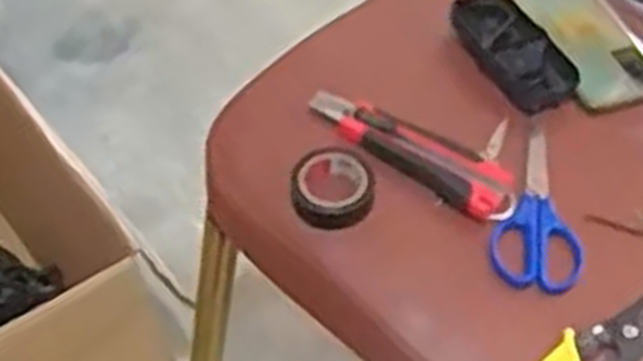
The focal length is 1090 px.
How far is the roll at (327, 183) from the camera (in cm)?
71.3
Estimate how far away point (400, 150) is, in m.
0.73
